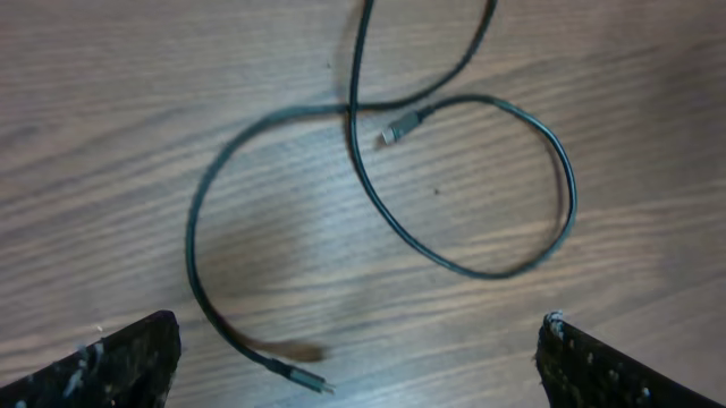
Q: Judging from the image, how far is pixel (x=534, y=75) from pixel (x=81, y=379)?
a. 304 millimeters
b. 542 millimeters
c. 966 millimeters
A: a
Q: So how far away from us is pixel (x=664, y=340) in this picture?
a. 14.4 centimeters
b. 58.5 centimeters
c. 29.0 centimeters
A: c
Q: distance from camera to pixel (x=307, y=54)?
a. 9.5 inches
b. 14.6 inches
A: a
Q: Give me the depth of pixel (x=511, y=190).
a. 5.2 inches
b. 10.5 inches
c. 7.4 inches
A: b
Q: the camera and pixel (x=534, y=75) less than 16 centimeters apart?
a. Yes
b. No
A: b
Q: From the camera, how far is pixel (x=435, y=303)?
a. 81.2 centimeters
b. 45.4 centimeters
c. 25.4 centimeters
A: c
